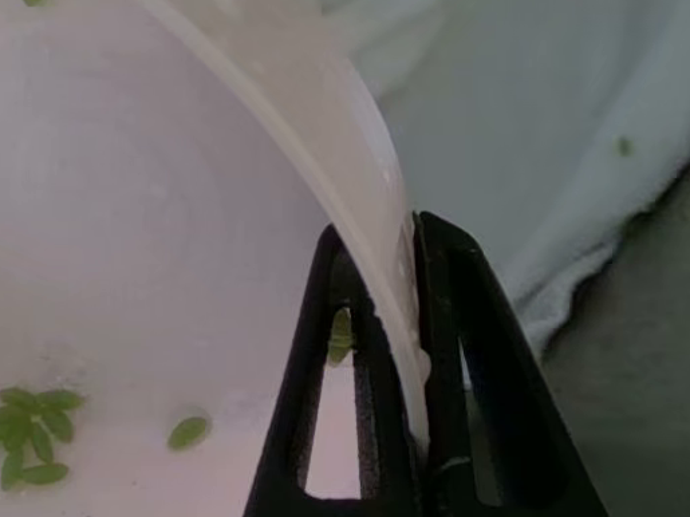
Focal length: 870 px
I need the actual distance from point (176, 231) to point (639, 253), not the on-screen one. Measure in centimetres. about 23.9 centimetres
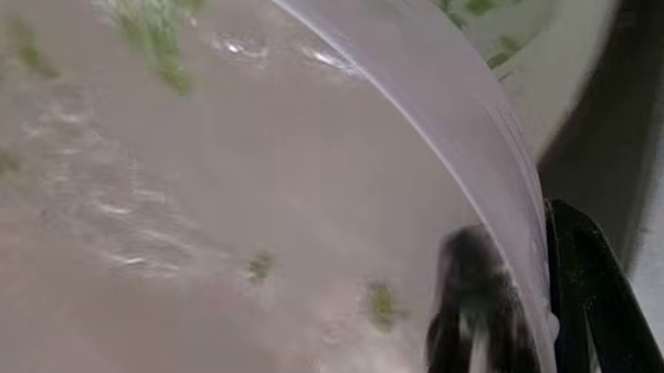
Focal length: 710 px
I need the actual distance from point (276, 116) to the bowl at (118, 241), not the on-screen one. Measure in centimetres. about 5.6 centimetres
